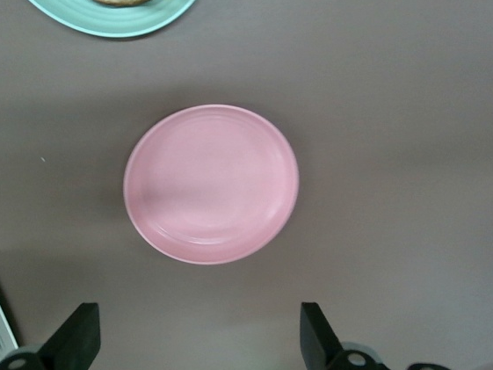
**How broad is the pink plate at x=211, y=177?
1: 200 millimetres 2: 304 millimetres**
1

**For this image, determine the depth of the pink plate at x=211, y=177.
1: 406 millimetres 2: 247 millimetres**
1

